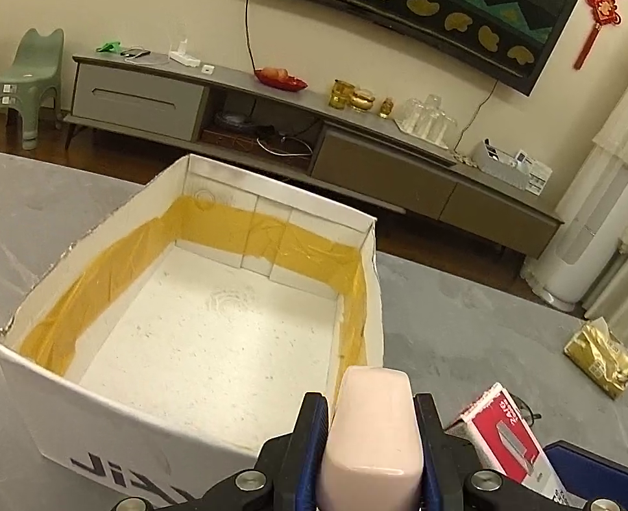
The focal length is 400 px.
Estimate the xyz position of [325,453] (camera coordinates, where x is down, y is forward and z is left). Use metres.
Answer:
(0.044, 0.082, -0.002)

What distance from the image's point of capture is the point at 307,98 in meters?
1.574

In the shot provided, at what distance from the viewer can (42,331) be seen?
221 mm

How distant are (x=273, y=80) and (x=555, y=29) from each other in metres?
1.287

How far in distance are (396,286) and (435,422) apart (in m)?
0.483

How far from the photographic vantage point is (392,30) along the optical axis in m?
1.556

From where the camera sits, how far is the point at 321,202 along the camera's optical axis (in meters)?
0.429

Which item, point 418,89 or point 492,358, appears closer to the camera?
point 492,358

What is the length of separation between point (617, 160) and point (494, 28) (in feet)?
2.714

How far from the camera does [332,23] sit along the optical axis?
155.6 centimetres

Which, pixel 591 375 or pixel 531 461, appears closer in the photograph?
pixel 531 461

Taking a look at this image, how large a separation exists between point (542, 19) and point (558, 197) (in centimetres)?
101.8

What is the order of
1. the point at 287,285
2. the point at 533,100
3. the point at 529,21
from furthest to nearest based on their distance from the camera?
the point at 533,100
the point at 529,21
the point at 287,285

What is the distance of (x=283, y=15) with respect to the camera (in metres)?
1.538

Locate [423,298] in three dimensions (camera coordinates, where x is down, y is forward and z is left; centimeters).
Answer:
(6.1, 56.2, -15.8)

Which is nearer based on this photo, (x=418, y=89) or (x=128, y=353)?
(x=128, y=353)

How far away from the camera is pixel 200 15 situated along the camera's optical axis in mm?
1525

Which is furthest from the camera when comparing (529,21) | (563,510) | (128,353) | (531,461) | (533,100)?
(533,100)

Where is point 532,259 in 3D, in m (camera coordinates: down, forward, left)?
(-0.002, 1.816, -1.107)

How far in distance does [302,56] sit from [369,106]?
1.263 feet

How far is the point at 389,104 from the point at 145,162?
1.131 metres

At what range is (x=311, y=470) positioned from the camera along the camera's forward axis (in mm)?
81

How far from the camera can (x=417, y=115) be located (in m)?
1.611
